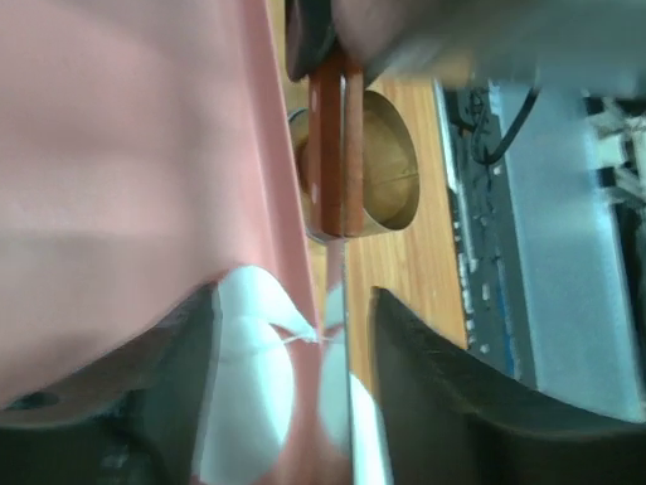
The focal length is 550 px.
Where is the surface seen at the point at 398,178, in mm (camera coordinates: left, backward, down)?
(-39, -289, -34)

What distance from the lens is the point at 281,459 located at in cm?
21.8

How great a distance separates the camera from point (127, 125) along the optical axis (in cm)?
18.2

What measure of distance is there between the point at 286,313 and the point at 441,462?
0.152 m

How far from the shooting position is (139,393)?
7.6 centimetres

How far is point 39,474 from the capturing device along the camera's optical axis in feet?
0.159

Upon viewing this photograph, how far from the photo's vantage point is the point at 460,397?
7.9 centimetres

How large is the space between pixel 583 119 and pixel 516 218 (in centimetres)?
39.7

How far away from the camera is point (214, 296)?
0.139 m

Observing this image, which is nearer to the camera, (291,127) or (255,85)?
(255,85)

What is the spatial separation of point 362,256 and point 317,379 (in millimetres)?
75

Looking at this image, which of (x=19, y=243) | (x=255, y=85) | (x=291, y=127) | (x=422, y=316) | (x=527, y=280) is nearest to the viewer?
(x=19, y=243)

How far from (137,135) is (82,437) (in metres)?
0.150

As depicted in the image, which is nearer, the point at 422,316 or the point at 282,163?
the point at 282,163

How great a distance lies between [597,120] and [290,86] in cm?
73.9

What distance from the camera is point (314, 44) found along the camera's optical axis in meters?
0.164

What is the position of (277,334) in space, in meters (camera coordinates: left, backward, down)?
(0.019, -0.223, 0.038)

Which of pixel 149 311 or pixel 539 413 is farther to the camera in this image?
pixel 149 311

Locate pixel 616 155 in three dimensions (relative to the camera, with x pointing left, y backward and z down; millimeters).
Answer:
(-468, -885, -139)

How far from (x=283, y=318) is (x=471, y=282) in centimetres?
21.2

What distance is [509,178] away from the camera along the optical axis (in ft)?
1.601

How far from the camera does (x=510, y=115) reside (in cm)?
51.7

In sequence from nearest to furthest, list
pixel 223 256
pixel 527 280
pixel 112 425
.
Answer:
1. pixel 112 425
2. pixel 223 256
3. pixel 527 280
